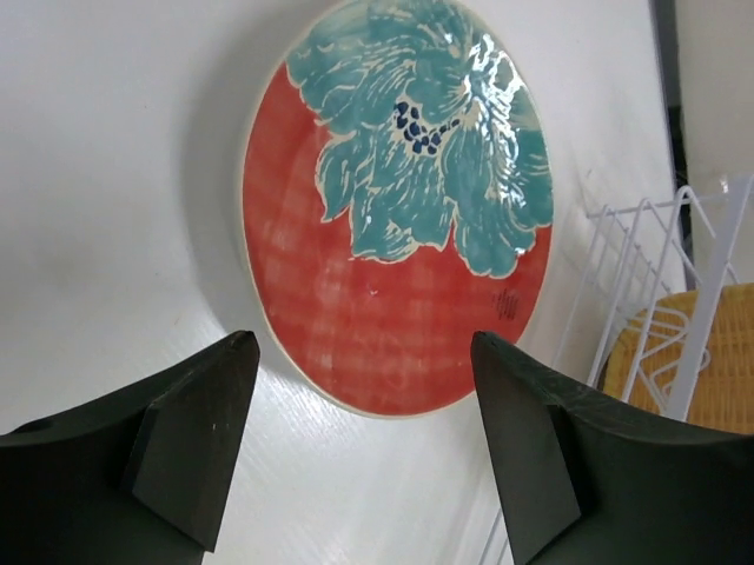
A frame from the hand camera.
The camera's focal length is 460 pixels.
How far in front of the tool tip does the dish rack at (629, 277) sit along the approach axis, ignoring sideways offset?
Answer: 215 mm or so.
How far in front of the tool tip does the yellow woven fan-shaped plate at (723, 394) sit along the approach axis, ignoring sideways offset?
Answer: 60 mm or so.
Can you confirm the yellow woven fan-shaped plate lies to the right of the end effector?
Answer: Yes.
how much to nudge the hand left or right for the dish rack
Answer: Best guess: 256 mm right.
